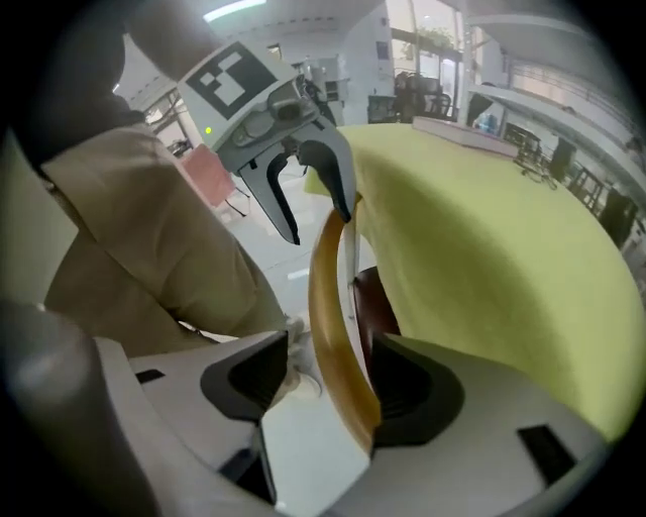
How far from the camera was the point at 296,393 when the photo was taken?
576 mm

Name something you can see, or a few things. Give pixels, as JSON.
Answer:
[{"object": "rail", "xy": [330, 302]}]

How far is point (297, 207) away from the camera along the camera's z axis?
161.0 cm

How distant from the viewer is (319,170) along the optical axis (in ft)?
0.620

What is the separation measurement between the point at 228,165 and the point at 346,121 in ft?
12.690

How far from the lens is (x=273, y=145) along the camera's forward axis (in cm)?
12.2

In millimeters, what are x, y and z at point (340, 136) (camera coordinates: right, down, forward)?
(16, -127, 133)

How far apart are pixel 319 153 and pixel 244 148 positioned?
0.082m

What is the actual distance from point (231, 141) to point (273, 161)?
1.77 inches

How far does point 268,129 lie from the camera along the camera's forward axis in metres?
0.108

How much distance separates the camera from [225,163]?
121mm

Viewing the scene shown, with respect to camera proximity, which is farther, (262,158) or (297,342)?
(297,342)

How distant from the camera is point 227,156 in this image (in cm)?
11.8

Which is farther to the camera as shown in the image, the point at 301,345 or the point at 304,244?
the point at 304,244

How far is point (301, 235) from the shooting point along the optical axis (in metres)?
1.312

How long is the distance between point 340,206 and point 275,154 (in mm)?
86

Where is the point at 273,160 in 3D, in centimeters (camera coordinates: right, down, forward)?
(-5.1, -9.7, 12.9)
